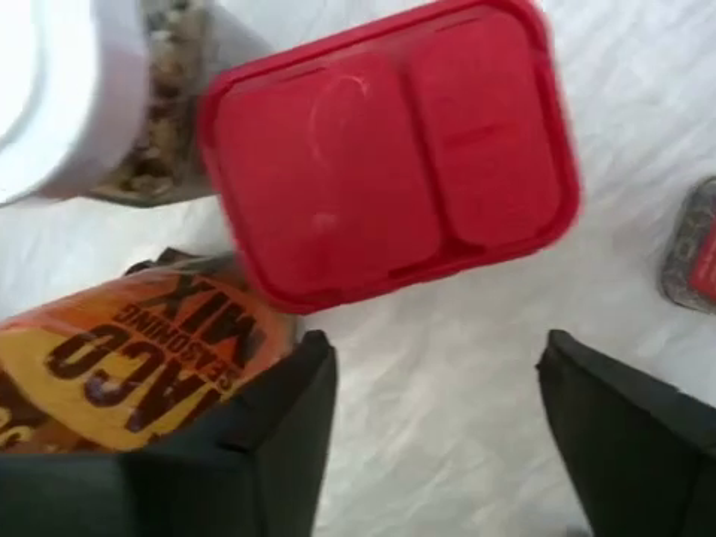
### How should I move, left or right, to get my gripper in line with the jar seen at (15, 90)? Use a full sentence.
To bring the tool in line with the jar seen at (15, 90), nudge it left.

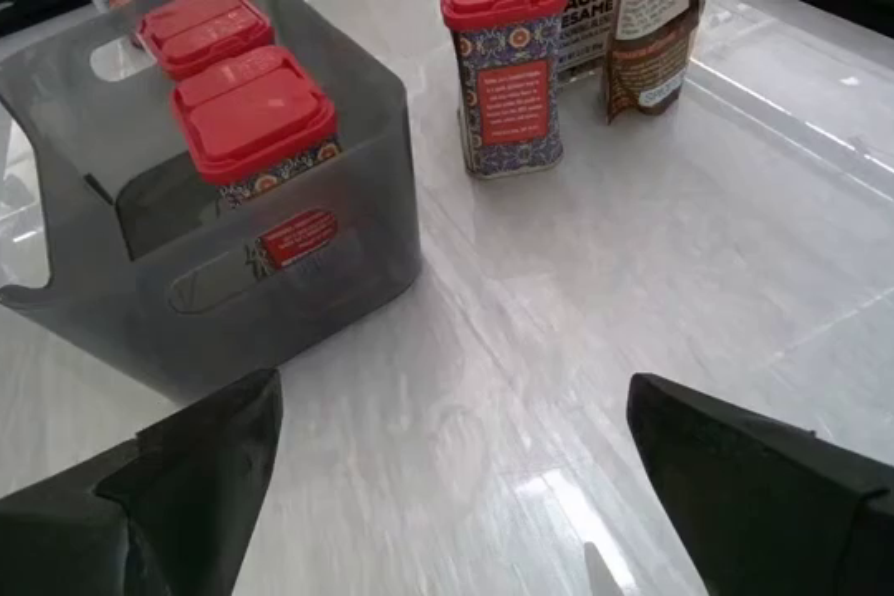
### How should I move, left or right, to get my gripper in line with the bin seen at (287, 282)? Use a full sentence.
To bring the tool in line with the bin, nudge it left.

